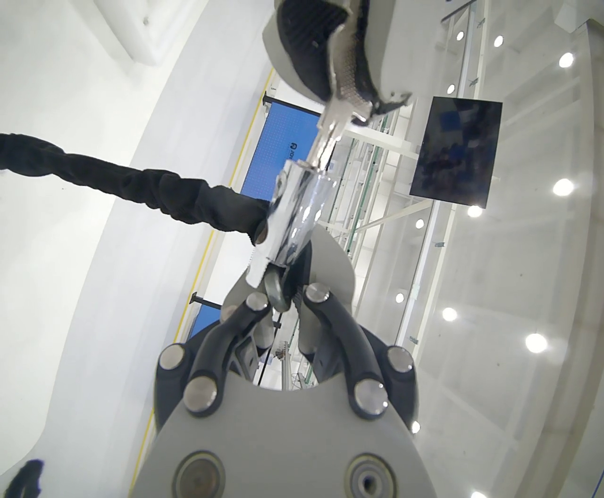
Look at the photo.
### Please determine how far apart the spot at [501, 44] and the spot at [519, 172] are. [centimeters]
229.5 centimeters

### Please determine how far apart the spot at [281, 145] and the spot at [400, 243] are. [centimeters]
293.6 centimeters

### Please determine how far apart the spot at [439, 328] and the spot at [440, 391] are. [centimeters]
95.8 centimeters

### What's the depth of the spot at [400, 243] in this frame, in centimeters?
439.1 centimeters, roughly.

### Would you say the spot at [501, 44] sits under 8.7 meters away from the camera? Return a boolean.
true

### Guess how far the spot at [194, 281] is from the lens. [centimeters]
260.1 centimeters from the camera.

